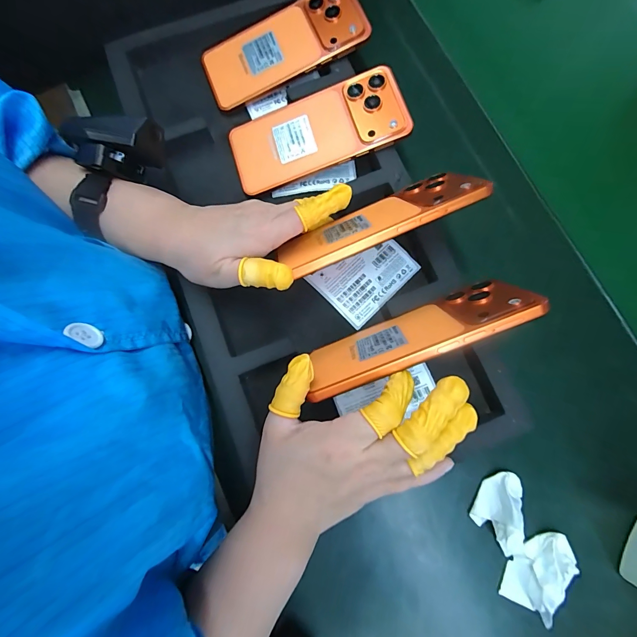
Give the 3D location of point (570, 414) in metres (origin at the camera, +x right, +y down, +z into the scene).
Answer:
(0.216, 0.082, 0.290)

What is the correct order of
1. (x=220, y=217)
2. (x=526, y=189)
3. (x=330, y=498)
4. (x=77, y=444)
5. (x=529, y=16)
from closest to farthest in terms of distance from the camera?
(x=77, y=444), (x=330, y=498), (x=220, y=217), (x=526, y=189), (x=529, y=16)

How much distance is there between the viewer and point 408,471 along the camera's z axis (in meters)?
0.197

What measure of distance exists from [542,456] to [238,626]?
0.259 m

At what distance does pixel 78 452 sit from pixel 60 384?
0.038 meters

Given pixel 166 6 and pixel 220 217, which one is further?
pixel 166 6

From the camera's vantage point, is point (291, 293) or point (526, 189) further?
point (526, 189)

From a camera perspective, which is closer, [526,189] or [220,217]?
[220,217]

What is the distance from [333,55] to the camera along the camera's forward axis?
1.076 feet

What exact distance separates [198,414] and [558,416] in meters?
0.295

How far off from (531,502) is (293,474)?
20.7 cm

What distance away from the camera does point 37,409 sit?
0.171 metres

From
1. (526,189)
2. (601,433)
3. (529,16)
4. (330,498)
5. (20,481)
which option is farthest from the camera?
(529,16)

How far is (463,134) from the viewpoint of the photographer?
0.352 metres

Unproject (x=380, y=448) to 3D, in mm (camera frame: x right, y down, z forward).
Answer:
(35, 74, 192)

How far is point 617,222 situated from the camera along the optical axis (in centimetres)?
70.2

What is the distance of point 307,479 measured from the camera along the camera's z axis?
202mm

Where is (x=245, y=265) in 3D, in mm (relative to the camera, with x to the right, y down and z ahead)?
(-49, -36, 231)

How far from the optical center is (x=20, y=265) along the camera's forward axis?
0.619 ft

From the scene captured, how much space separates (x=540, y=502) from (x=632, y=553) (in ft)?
0.209

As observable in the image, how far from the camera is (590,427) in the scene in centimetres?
28.7

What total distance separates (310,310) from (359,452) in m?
0.140

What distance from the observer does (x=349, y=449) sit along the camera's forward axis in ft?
0.636
